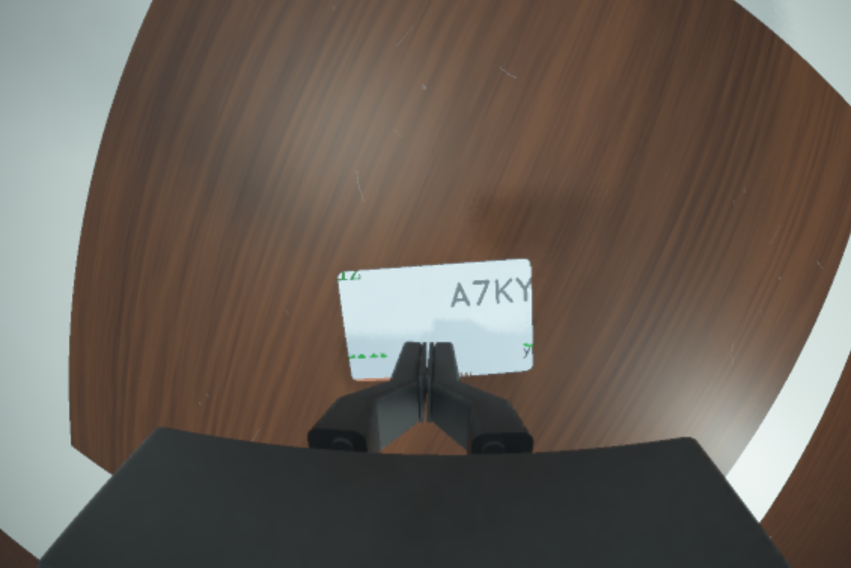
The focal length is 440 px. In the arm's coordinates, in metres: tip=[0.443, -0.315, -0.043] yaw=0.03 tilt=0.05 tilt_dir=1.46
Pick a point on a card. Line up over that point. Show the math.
Card: at (439, 312)
Spot straight below the gripper: (431, 324)
Offset right in the image ~ 0.004 m
Offset up in the image ~ 0.006 m
Image right, in the arm's axes = (cos(yaw), sin(yaw)) = (cos(0.03), sin(0.03)) = (1.000, 0.030)
Image up, in the arm's axes = (-sin(yaw), cos(yaw)) = (-0.030, 1.000)
Move = offset right * image right + offset up * image up = 0.004 * (1.000, 0.030) + 0.006 * (-0.030, 1.000) = (0.004, 0.006) m
Target = tip + move = (0.443, -0.315) + (0.004, 0.006) = (0.447, -0.309) m
Distance to move = sqrt(0.004**2 + 0.006**2) = 0.007 m
Lined up to begin with (within 0.02 m)? 0.007 < 0.02, so yes
